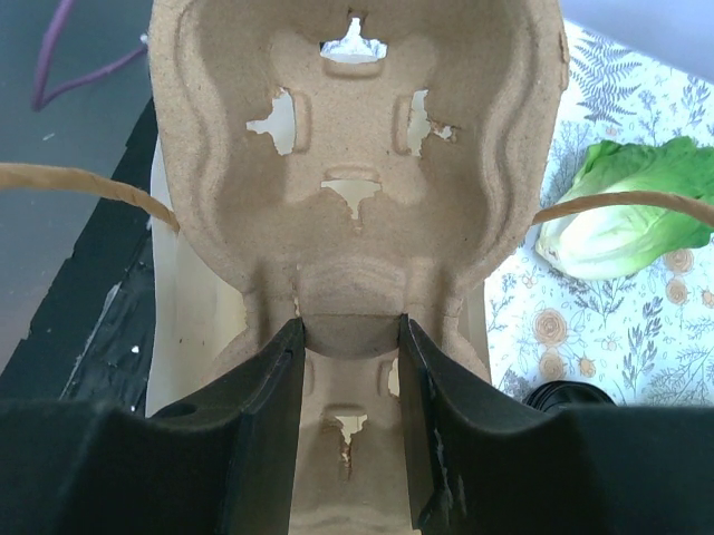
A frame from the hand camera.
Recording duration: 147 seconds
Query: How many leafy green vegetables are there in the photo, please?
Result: There is one leafy green vegetable.
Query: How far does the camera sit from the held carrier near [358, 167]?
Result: Around 0.146 m.
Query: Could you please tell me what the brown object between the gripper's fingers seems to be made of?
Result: It seems to be made of moulded paper pulp.
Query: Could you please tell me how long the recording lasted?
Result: 147 seconds
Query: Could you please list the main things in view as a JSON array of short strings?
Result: ["brown cup carrier", "black gripper fingers", "green leafy vegetable", "floral-patterned surface", "round black object", "purple cord", "twisted brown handles"]
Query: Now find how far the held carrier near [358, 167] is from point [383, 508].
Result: 0.122 m
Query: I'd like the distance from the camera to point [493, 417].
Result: Estimated at 0.070 m.
